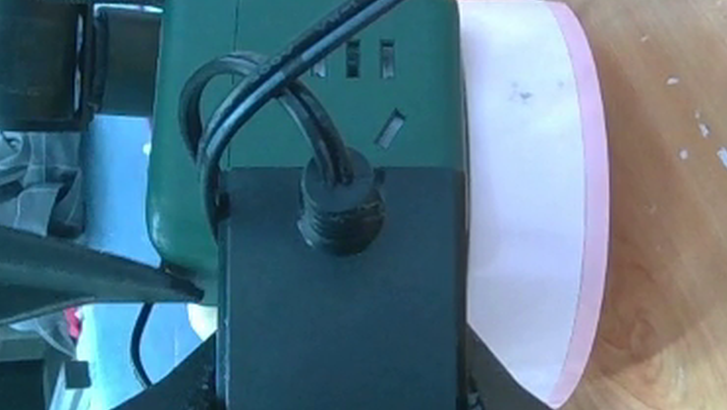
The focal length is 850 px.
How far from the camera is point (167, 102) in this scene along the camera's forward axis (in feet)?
0.49

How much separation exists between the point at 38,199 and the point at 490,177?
811mm

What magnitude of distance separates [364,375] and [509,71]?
3.29 inches

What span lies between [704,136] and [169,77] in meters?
0.12

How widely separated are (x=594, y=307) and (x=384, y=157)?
53 mm

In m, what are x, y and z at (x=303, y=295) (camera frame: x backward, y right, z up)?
(-0.107, -0.007, -0.011)

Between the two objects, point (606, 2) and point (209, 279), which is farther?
point (606, 2)

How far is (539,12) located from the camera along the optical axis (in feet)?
0.58

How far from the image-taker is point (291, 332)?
105 millimetres

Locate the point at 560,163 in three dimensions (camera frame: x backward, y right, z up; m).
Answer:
(-0.161, 0.038, 0.008)

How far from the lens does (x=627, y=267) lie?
211 mm

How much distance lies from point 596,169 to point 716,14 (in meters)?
0.06

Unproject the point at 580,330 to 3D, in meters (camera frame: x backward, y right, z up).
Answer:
(-0.167, 0.043, -0.025)

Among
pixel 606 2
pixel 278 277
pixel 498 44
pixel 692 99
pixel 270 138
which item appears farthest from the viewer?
pixel 606 2

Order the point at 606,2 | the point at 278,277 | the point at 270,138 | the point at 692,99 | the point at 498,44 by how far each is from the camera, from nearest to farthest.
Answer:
the point at 278,277 < the point at 270,138 < the point at 498,44 < the point at 692,99 < the point at 606,2

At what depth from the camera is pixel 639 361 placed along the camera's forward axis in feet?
0.68

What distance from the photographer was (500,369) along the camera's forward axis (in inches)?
4.45

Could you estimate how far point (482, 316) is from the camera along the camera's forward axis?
0.16 meters

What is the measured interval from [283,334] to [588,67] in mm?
97

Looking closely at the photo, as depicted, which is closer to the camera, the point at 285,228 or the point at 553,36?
the point at 285,228

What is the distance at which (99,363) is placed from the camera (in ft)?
2.73

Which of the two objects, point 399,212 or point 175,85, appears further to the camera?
point 175,85

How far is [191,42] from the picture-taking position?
0.505 ft
